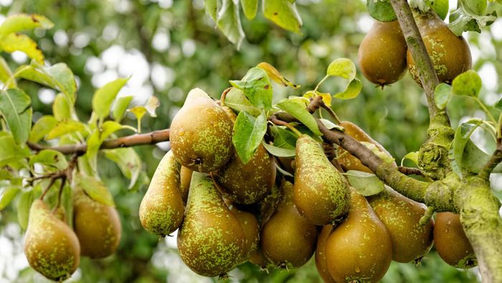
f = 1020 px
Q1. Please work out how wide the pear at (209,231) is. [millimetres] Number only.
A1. 66

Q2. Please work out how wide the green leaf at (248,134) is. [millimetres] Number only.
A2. 30

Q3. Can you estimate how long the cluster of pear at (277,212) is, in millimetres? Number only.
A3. 344

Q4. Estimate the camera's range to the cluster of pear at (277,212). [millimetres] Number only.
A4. 1125

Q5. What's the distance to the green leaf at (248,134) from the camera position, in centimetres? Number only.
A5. 103.8

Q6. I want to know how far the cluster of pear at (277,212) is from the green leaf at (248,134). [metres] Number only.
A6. 0.126

